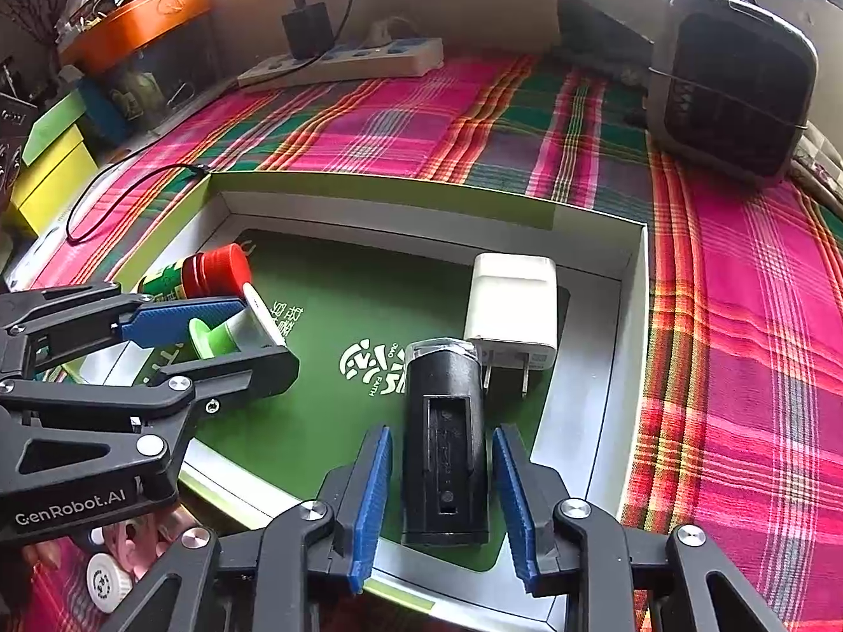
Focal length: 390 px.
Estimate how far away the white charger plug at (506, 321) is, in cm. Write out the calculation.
Real size ≈ 3.2 cm
Edge pixels: (465, 318), (557, 326)
Size in pixels = √((557 - 465)² + (326 - 318)²) = 92 px
Distance = focal length × real size / size in pixels = 390 × 3.2 / 92 = 13.6 cm
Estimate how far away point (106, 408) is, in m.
0.075
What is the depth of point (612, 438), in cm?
11.7
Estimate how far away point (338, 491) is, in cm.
8.8
